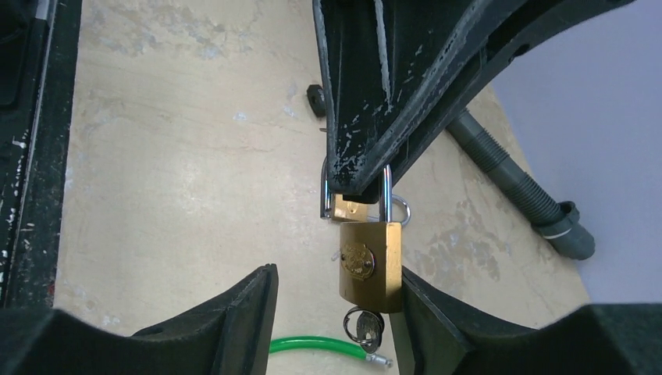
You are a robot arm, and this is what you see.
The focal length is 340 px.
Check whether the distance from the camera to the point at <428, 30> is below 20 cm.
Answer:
yes
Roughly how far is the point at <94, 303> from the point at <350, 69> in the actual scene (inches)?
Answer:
That's roughly 13 in.
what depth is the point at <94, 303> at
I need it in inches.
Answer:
Close to 12 in.
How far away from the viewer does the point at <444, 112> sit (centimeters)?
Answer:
Maybe 12 cm.
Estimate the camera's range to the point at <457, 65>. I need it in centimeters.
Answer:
It's roughly 11 cm from the lens.
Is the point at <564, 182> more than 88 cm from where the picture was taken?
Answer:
no
